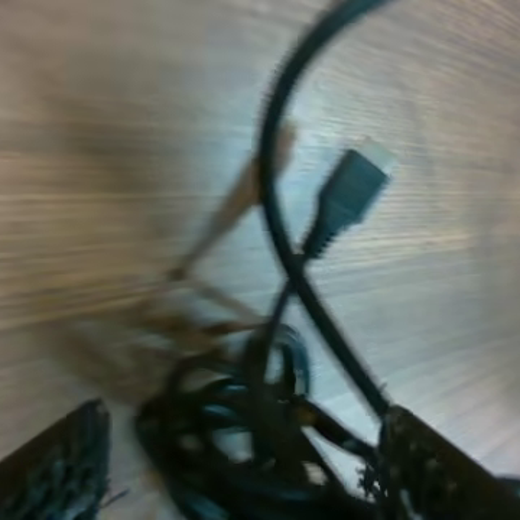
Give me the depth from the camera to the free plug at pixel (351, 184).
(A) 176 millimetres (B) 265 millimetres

A

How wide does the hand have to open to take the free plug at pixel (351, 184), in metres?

0.020 metres

